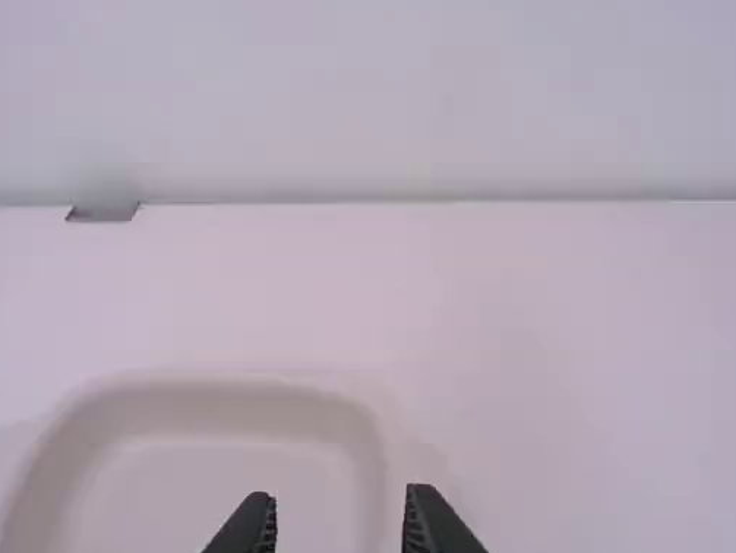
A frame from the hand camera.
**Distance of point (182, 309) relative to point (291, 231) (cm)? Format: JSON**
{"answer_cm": 13.2}

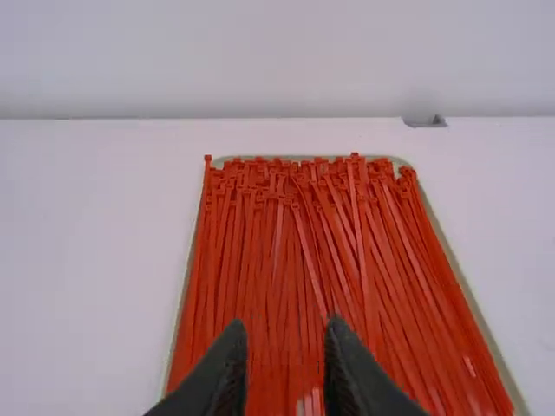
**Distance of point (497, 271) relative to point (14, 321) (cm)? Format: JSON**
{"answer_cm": 44.4}

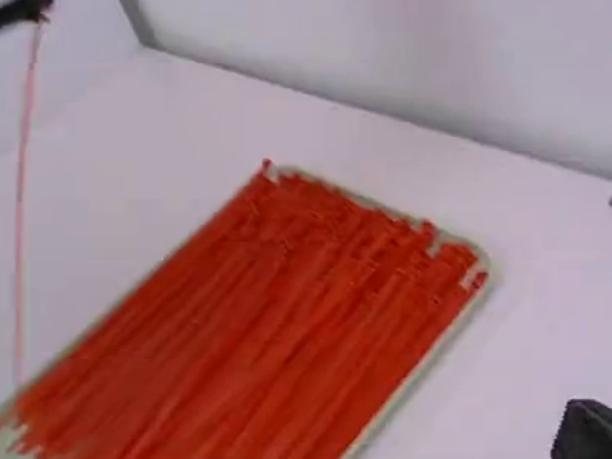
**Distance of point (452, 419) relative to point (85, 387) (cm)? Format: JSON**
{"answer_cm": 29.2}

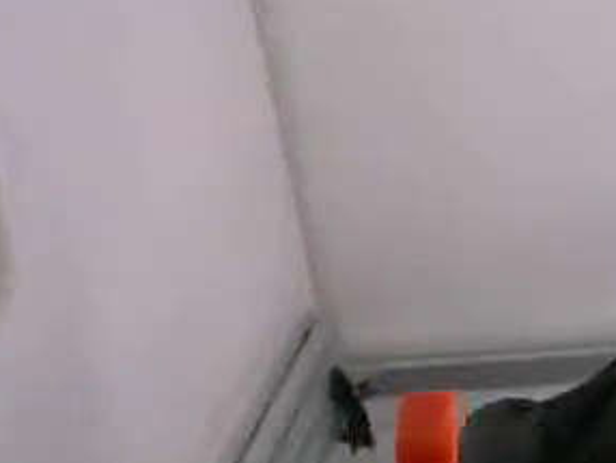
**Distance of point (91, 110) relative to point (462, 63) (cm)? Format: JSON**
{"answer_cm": 44.0}

